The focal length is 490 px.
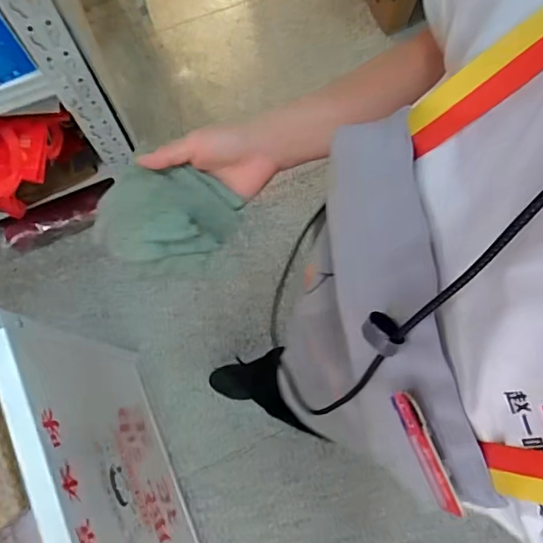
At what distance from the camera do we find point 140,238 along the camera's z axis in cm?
44.6

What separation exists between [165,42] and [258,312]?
818mm

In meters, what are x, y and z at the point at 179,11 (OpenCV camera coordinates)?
(-0.263, -0.745, 1.411)

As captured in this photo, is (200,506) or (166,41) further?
(166,41)

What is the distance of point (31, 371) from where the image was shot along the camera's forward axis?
3.904 ft

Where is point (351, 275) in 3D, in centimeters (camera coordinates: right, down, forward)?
(5.3, 0.3, 32.7)

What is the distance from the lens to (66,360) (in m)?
1.214

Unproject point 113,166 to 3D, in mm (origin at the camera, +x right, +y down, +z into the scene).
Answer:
(-393, -260, 1223)

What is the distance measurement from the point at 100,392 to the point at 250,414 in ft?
1.257

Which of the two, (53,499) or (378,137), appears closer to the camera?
(378,137)

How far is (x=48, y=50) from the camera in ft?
2.701

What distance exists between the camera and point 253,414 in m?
1.273

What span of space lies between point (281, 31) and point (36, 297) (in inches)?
40.25

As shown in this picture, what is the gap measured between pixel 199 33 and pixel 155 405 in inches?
41.15

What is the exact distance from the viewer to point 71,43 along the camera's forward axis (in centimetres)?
83.3

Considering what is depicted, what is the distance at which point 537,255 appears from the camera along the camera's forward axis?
219 mm

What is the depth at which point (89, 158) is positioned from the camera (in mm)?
1145

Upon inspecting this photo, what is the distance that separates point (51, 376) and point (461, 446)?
44.98 inches

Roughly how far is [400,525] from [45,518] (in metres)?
0.921

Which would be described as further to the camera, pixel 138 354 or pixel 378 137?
pixel 138 354

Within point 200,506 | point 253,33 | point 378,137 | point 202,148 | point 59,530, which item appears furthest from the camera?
point 253,33

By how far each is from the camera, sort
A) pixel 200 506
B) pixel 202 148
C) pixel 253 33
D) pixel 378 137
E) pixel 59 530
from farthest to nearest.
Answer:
pixel 253 33 → pixel 200 506 → pixel 59 530 → pixel 202 148 → pixel 378 137

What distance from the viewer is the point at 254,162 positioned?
0.448 meters
